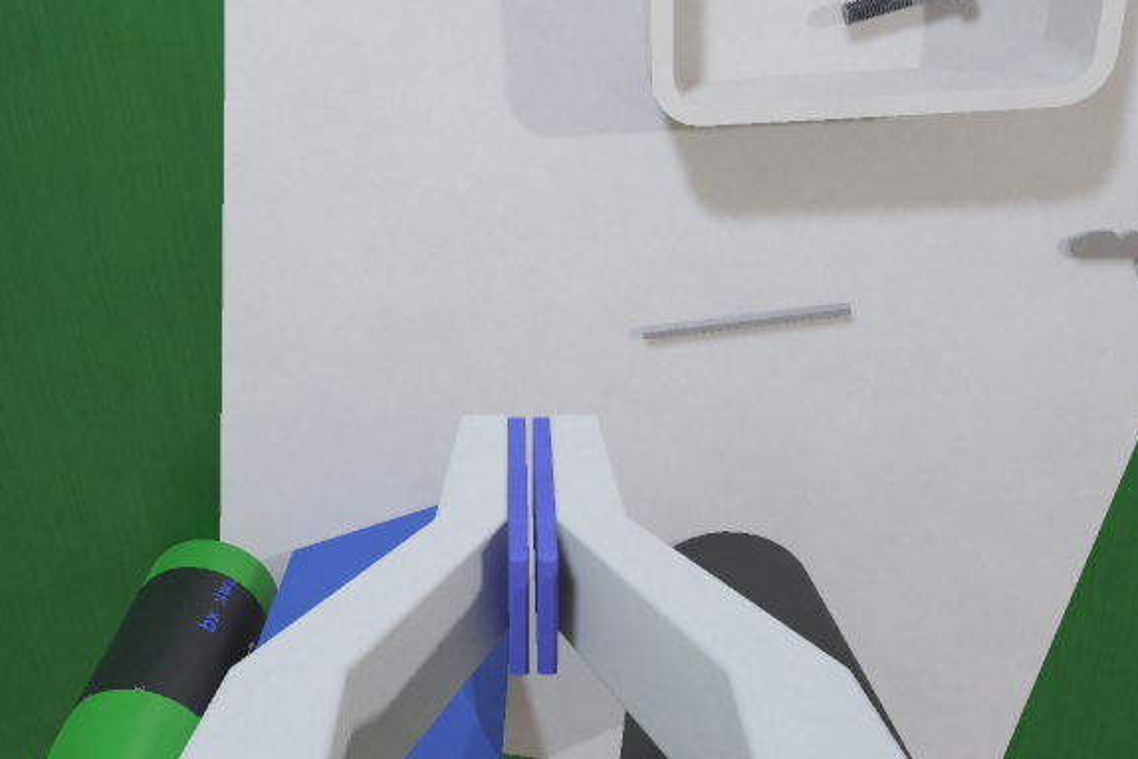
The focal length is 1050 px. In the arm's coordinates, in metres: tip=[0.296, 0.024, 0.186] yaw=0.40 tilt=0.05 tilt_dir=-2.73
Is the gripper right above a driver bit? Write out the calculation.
Driver bit: pixel (746, 322)
Spot straight below the gripper: (549, 145)
Gap right in the picture: about 0.059 m
Gap up in the picture: about -0.053 m
Picture right, in the arm's axes = (cos(yaw), sin(yaw)) = (cos(0.40), sin(0.40)) = (0.921, 0.389)
Picture up, in the arm's axes = (-sin(yaw), cos(yaw)) = (-0.389, 0.921)
Move = gap right * picture right + gap up * picture up = 0.059 * (0.921, 0.389) + (-0.053) * (-0.389, 0.921) = (0.075, -0.026) m
Target = tip + move = (0.296, 0.024) + (0.075, -0.026) = (0.371, -0.002) m
Length of the move = sqrt(0.075^2 + (-0.026)^2) = 0.079 m
Lined up (within 0.02 m)? 0.079 >= 0.02, so no
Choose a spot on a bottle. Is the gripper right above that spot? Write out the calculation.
Bottle: pixel (171, 654)
Spot straight below the gripper: (549, 145)
Gap right in the picture: about -0.113 m
Gap up in the picture: about -0.144 m
Picture right, in the arm's axes = (cos(yaw), sin(yaw)) = (cos(0.40), sin(0.40)) = (0.921, 0.389)
Picture up, in the arm's axes = (-sin(yaw), cos(yaw)) = (-0.389, 0.921)
Move = gap right * picture right + gap up * picture up = -0.113 * (0.921, 0.389) + (-0.144) * (-0.389, 0.921) = (-0.048, -0.177) m
Target = tip + move = (0.296, 0.024) + (-0.048, -0.177) = (0.248, -0.153) m
Length of the move = sqrt((-0.048)^2 + (-0.177)^2) = 0.183 m
Lined up (within 0.02 m)? 0.183 >= 0.02, so no
